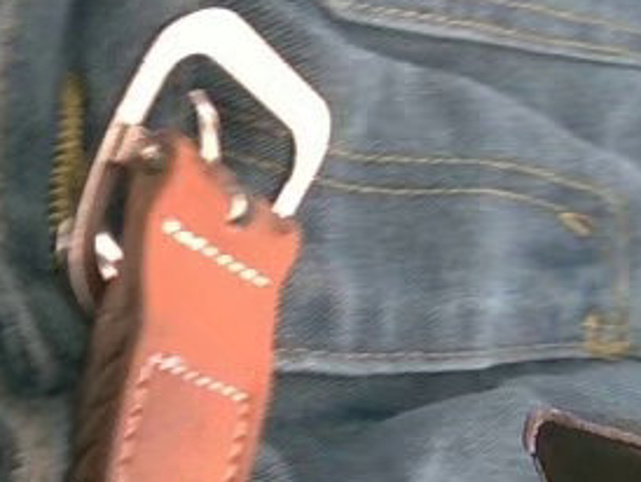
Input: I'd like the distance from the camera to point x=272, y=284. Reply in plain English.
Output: It's about 134 mm away.
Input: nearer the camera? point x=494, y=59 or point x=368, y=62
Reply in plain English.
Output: Closer: point x=368, y=62
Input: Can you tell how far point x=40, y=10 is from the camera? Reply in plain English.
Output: I'd estimate 118 mm.
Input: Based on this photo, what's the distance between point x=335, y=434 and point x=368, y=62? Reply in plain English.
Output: roughly 67 mm
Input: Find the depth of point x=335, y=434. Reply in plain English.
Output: It's about 162 mm away.
